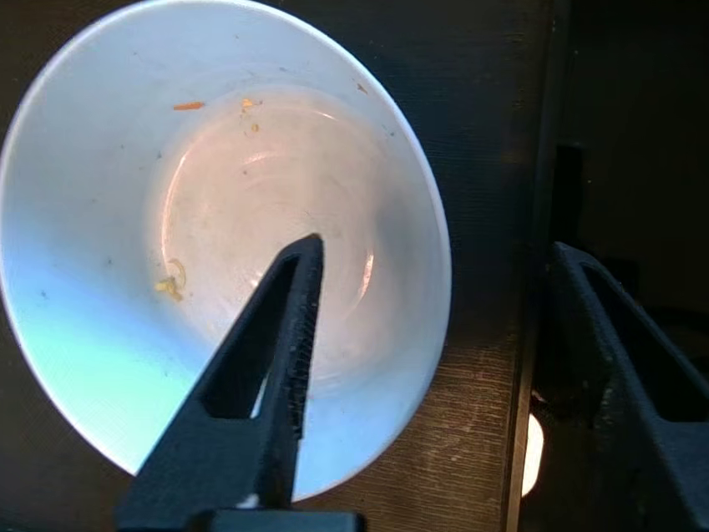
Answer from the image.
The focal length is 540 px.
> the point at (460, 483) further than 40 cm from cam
No
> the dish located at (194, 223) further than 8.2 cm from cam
Yes
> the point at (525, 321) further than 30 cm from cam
No
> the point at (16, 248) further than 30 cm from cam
No
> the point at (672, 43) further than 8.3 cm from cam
Yes
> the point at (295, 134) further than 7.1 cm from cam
Yes
